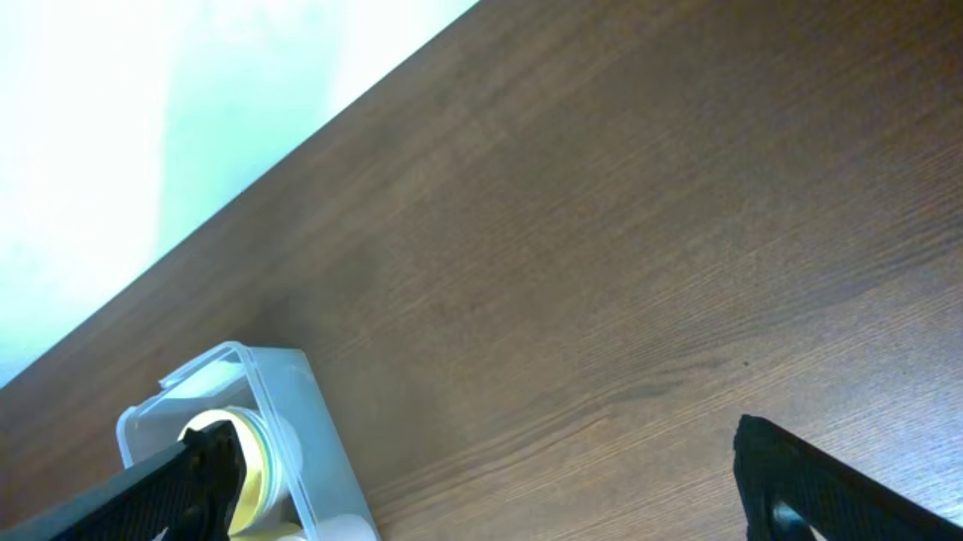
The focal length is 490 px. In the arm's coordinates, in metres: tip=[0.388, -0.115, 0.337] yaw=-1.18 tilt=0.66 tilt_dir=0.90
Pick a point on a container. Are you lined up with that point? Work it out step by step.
Container: at (256, 377)
Spot straight below the gripper: (621, 362)
Error right in the picture ≈ -0.313 m
Error up in the picture ≈ -0.019 m
Picture right, in the arm's axes = (cos(yaw), sin(yaw)) = (cos(-1.18), sin(-1.18)) = (0.381, -0.925)
Picture up, in the arm's axes = (-sin(yaw), cos(yaw)) = (0.925, 0.381)
Move = error right × picture right + error up × picture up = -0.313 × (0.381, -0.925) + (-0.019) × (0.925, 0.381) = (-0.137, 0.282) m
Goal = tip + move = (0.388, -0.115) + (-0.137, 0.282) = (0.251, 0.167) m
Length of the move = √((-0.137)² + 0.282²) = 0.314 m
Lined up (within 0.02 m)? 0.314 ≥ 0.02, so no
